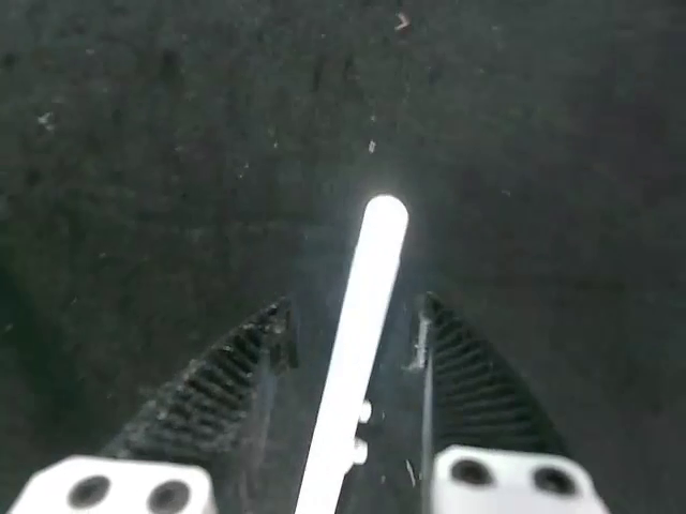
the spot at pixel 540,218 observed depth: 14 cm
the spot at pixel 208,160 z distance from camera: 13 cm
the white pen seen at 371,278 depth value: 14 cm
